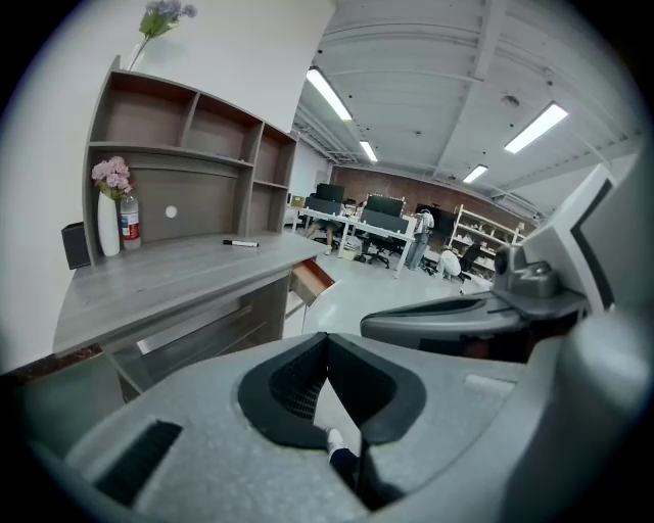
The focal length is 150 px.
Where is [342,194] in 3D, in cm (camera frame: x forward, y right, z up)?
(343.6, 29.8, 146.6)

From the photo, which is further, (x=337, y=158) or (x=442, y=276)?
(x=337, y=158)

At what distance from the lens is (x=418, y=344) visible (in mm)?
93

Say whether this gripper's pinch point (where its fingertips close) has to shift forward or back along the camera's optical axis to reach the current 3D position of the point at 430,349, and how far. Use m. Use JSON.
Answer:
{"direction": "back", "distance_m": 0.022}

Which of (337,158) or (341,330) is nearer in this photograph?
(341,330)

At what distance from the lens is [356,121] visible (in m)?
3.45

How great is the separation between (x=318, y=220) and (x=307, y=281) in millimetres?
3449

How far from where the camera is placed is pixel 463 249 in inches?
180.95

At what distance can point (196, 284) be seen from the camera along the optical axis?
407 millimetres

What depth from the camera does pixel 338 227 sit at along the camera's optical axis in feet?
13.14

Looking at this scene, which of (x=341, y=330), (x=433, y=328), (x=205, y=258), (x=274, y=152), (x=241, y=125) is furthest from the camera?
(x=341, y=330)

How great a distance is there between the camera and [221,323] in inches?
34.18

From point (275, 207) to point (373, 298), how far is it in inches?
77.18

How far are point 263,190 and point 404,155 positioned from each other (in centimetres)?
580.6

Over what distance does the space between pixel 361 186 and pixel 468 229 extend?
467.4 centimetres

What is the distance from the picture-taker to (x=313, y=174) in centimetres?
587.4

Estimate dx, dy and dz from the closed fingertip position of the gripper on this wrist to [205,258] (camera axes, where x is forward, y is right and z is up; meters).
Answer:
(0.437, -0.533, 0.046)

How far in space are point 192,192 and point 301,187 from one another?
215.68 inches

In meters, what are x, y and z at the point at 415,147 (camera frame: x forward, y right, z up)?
(3.898, 2.704, 3.484)

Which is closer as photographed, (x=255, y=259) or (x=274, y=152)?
(x=255, y=259)

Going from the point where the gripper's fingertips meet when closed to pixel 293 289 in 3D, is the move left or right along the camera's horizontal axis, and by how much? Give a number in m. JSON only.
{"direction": "left", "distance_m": 0.212}

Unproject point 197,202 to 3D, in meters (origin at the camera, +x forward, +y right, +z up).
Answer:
(0.626, -0.685, 0.282)

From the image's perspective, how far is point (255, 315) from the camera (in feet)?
3.32

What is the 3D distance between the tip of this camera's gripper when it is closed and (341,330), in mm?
1671

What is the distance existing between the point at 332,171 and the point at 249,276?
24.016ft

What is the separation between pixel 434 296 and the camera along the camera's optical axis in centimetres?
276.7

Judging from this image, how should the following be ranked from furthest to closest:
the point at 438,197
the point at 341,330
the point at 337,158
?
the point at 337,158 → the point at 438,197 → the point at 341,330
